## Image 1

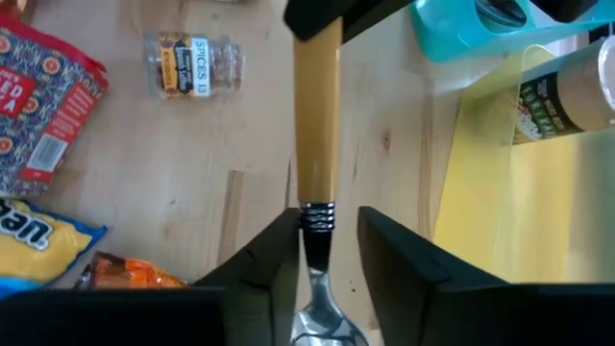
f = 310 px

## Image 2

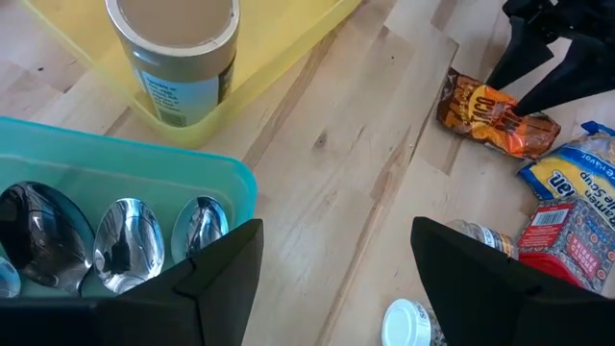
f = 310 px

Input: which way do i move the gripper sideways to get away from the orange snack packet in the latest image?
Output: left
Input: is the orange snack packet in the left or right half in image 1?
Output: left
